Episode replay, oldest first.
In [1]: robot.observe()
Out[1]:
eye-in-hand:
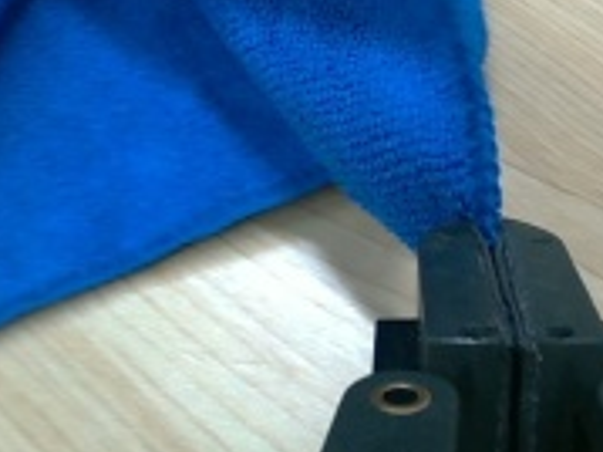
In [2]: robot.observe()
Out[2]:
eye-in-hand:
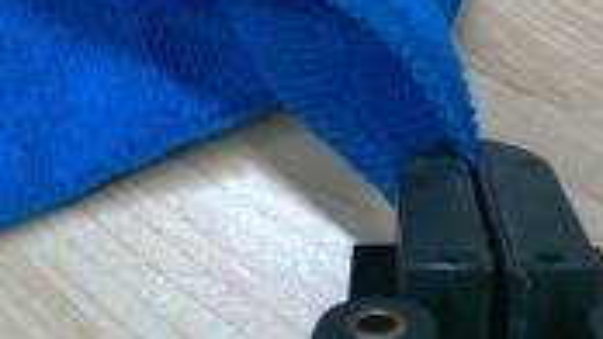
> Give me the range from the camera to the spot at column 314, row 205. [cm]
roughly 14.1 cm
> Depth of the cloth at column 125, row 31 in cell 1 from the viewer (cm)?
roughly 17.3 cm
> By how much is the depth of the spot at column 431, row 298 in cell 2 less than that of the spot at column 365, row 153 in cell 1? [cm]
4.2 cm
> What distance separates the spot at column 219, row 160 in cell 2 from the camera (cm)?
roughly 14.3 cm
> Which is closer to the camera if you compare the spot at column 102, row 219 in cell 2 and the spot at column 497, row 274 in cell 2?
the spot at column 497, row 274 in cell 2
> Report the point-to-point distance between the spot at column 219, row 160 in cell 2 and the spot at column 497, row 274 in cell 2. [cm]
roughly 7.5 cm
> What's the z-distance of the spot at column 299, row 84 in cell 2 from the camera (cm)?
roughly 12.8 cm
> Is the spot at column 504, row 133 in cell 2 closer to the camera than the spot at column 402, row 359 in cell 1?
no
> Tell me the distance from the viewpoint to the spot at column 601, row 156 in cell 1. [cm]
roughly 15.1 cm
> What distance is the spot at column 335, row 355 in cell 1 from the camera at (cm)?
roughly 13.7 cm
